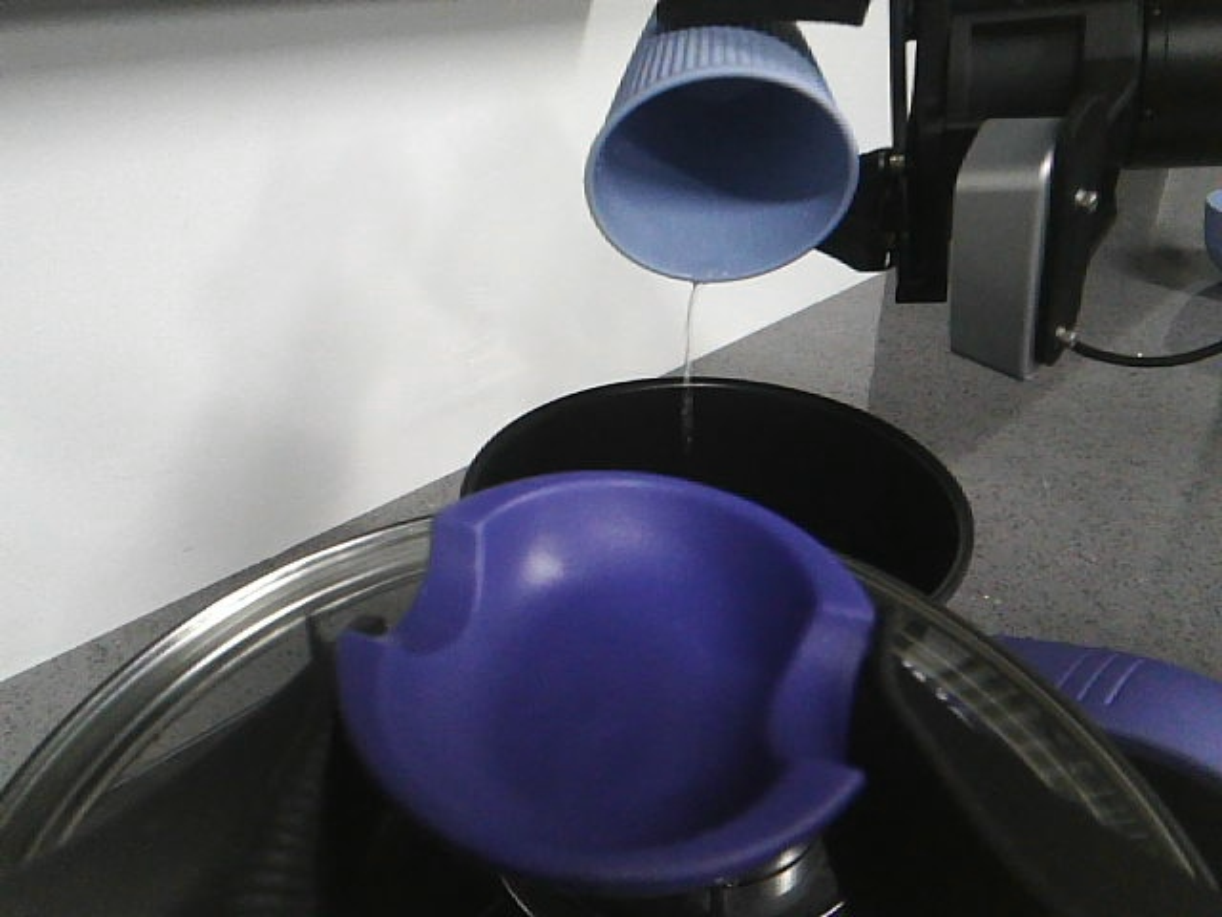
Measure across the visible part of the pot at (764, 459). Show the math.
Real size ≈ 16.8 cm
Opposite edges: (519, 417), (972, 518)
Size in the image = √((972 - 519)² + (518 - 417)²) = 464 px
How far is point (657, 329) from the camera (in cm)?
67.3
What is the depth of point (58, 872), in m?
0.061
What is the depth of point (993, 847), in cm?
8.1
